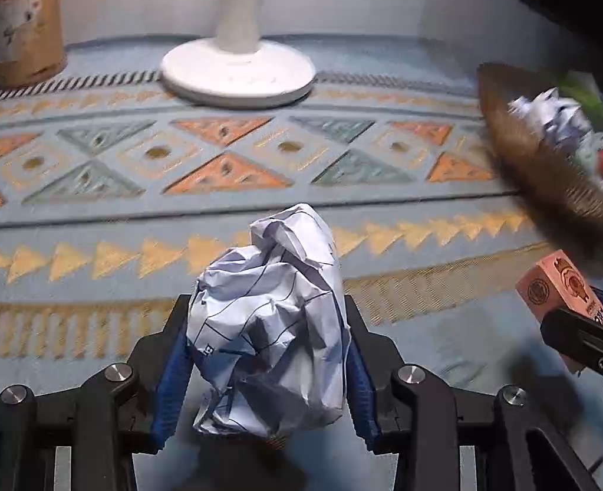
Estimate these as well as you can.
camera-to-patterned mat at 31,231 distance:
17.6 cm
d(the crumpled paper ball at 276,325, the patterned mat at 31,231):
18.0 cm
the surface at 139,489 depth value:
11.1 cm
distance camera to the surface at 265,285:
9.9 cm
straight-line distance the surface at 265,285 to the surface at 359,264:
11.9 cm
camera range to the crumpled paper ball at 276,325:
9.2 cm
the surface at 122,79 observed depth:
31.1 cm
